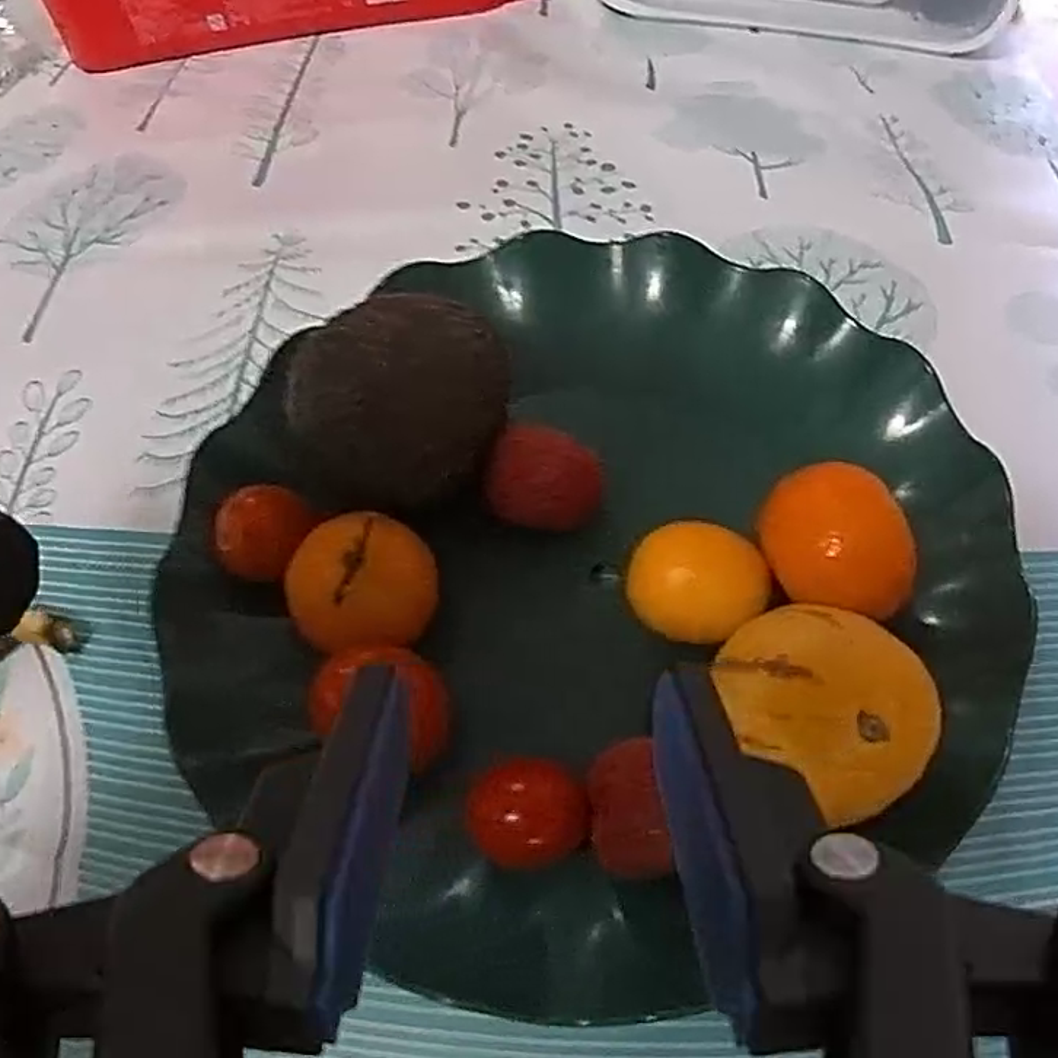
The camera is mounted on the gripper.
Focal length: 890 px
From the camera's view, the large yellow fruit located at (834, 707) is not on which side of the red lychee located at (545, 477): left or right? left
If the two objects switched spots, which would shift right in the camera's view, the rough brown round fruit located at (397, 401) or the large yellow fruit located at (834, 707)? the rough brown round fruit
